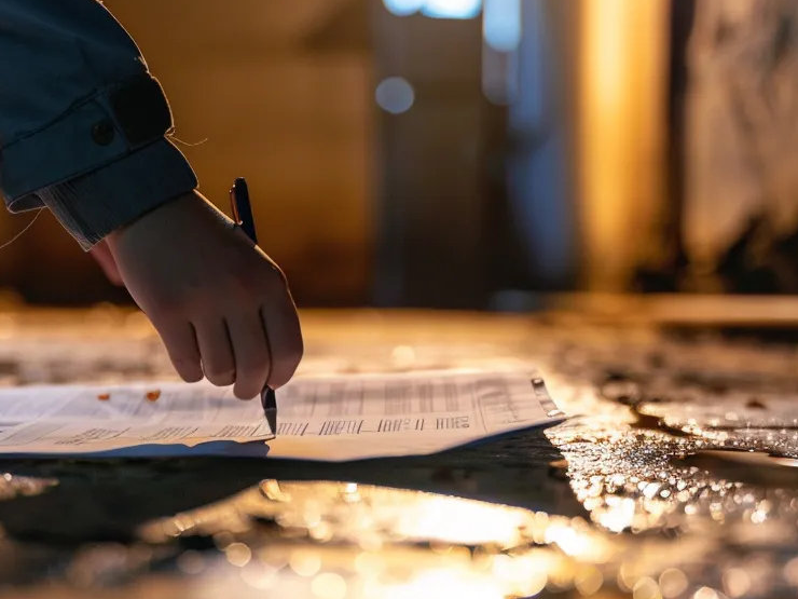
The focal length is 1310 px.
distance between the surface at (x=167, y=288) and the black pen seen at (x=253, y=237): 5 cm
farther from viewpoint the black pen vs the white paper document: the white paper document
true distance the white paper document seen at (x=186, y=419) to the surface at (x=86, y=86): 20 cm
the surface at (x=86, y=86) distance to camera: 55 cm
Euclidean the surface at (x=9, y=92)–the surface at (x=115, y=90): 4 cm
